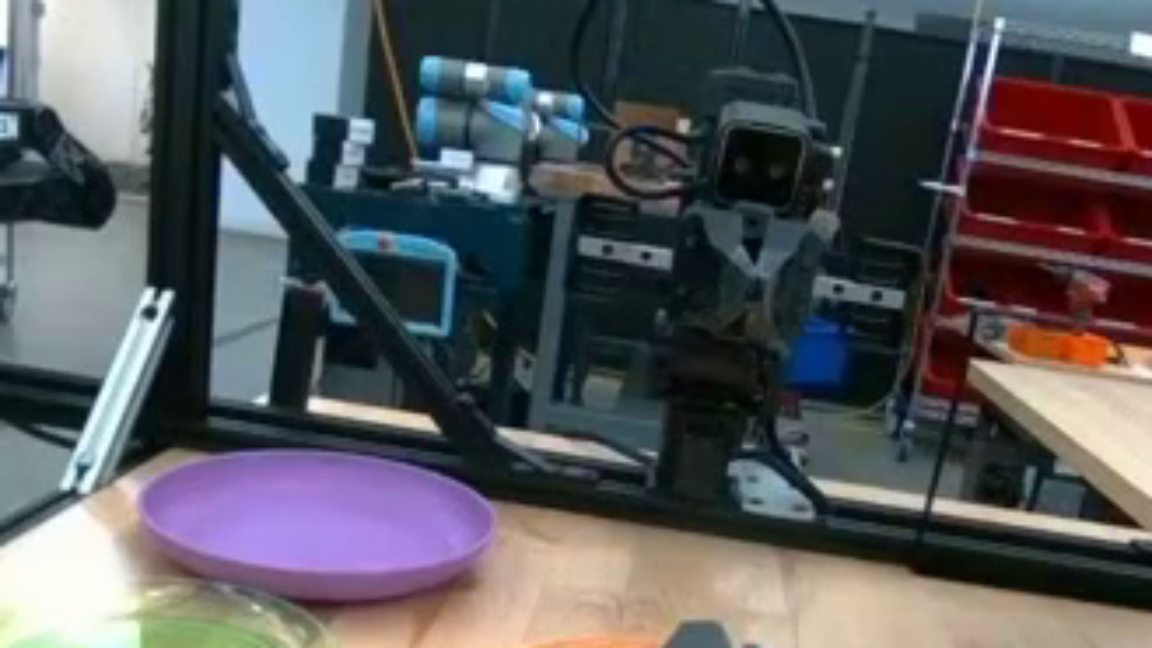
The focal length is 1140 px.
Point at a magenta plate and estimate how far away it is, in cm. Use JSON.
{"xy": [316, 527], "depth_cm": 64.6}
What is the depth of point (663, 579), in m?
0.660
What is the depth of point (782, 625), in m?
0.623
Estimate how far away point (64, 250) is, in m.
3.747
